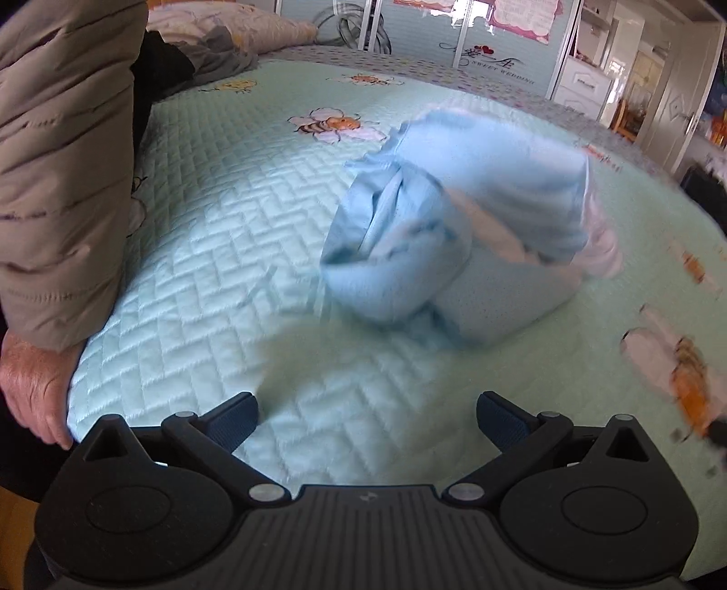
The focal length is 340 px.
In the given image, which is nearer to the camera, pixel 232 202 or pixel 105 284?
pixel 105 284

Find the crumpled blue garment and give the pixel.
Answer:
(459,241)

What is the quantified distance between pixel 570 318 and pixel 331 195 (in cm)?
22.3

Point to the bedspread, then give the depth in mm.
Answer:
(218, 236), 237 mm

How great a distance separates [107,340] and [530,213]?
0.322 m

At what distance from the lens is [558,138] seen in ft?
2.044

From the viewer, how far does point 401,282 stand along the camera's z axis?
0.193 m

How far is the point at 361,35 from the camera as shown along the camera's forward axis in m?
1.804

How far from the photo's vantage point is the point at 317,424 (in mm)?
158

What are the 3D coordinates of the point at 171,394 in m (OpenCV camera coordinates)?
(-0.103, 0.042, 0.156)

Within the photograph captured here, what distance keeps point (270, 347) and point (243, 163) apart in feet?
0.781

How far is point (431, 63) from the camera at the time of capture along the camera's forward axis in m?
1.186

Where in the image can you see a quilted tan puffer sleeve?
[64, 154]

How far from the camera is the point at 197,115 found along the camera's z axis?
427 millimetres

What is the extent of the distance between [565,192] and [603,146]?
2.959ft

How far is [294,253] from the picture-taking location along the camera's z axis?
0.234m

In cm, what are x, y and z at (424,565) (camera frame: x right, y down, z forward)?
(1.0, 4.2, 4.5)

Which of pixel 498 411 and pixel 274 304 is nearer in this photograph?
pixel 498 411

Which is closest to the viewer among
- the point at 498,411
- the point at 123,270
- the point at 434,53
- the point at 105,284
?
the point at 498,411

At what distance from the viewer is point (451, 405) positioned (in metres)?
0.173
